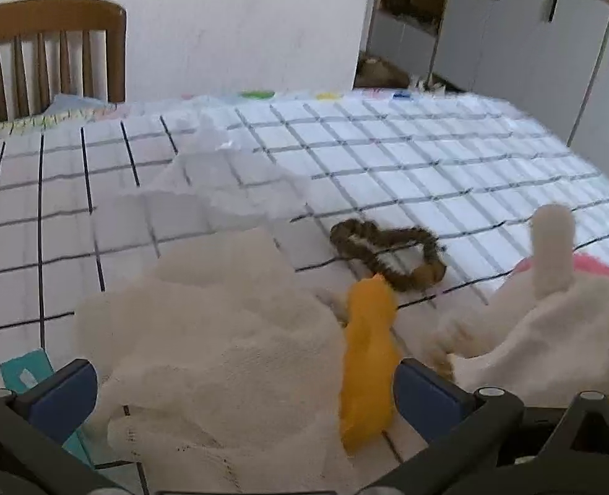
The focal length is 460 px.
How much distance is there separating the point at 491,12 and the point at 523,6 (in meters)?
0.21

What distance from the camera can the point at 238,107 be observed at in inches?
18.13

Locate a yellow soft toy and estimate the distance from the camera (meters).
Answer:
(369, 354), 0.203 meters

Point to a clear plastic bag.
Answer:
[214, 193]

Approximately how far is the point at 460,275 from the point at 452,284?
13 mm

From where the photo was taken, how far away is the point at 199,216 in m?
0.32

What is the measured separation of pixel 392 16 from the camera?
2.71 meters

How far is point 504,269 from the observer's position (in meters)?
0.33

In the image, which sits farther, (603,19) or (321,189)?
(603,19)

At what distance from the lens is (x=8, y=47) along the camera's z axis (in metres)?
0.80

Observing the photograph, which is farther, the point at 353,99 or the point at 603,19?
the point at 603,19

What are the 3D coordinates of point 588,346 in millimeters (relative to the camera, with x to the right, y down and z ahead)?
(122, 41, 168)

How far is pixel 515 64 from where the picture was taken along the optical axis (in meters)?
2.07

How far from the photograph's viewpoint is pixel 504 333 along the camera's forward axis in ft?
0.68

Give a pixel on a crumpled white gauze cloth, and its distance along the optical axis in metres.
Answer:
[226, 354], 0.175 metres

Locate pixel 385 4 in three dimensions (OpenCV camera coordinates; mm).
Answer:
(584, -1627, 2789)

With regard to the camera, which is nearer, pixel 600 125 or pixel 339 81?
pixel 339 81

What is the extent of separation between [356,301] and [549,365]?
0.11 metres

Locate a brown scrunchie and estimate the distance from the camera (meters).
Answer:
[387, 249], 0.317 meters

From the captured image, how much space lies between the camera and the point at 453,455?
0.07m

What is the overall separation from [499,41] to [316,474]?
2.49 metres
